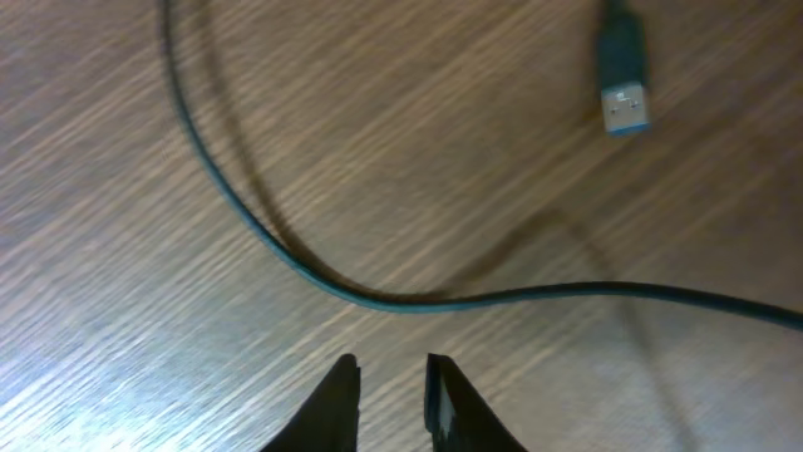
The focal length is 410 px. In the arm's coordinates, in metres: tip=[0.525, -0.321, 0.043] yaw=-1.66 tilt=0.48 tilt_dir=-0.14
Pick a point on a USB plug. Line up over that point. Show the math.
USB plug: pixel (620, 39)
Where the gripper would land: (394, 333)
Offset right in the picture ≈ 0.077 m
Offset up in the picture ≈ 0.101 m
Picture right, in the arm's axes = (cos(yaw), sin(yaw)) = (cos(-1.66), sin(-1.66)) = (-0.089, -0.996)
Picture up, in the arm's axes = (-sin(yaw), cos(yaw)) = (0.996, -0.089)
Move = offset right × picture right + offset up × picture up = 0.077 × (-0.089, -0.996) + 0.101 × (0.996, -0.089) = (0.094, -0.086) m
Goal = tip + move = (0.525, -0.321) + (0.094, -0.086) = (0.619, -0.407) m
Distance to move = √(0.094² + (-0.086)²) = 0.127 m
Lined up before the move (within 0.02 m)? 0.127 ≥ 0.02, so no
